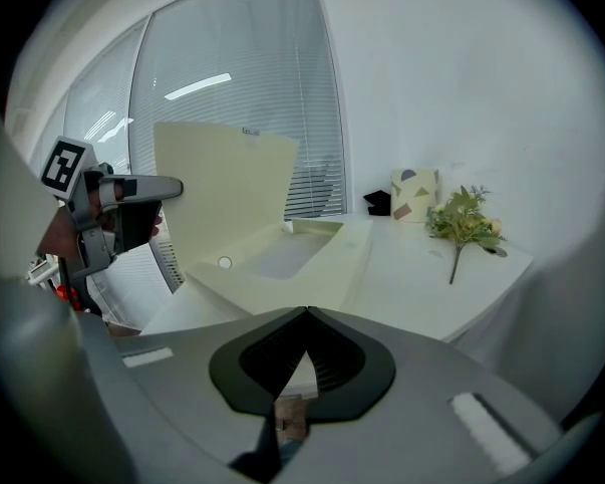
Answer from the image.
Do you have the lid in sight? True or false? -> true
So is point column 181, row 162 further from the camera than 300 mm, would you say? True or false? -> false
